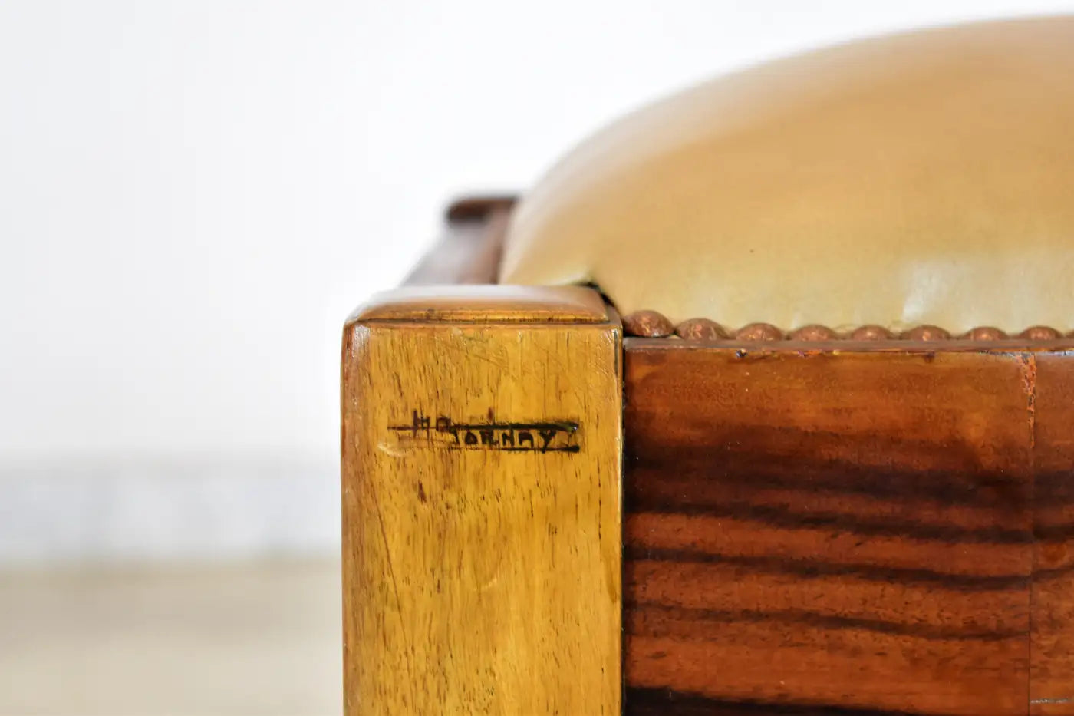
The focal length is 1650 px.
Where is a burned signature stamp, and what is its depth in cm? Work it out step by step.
Position in the image: (489, 433)
Endpoints: (388, 427), (577, 437)
Size in the image = √((577 − 388)² + (437 − 427)²) = 189 px
Physical size ≈ 3.5 cm
Depth = focal length × physical size / size in the image = 1650 × 3.5 / 189 = 30.6 cm
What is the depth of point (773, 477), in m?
0.308
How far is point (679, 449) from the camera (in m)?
0.308
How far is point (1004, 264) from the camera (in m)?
0.314
